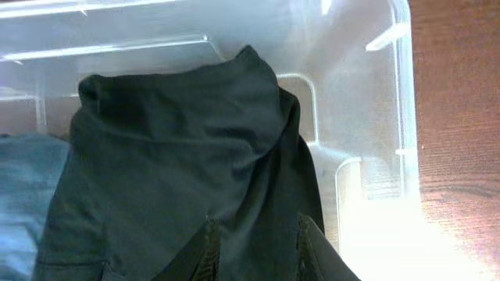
Q1. fingertips to the black garment at (190, 156) under 2.6 inches?
A1. no

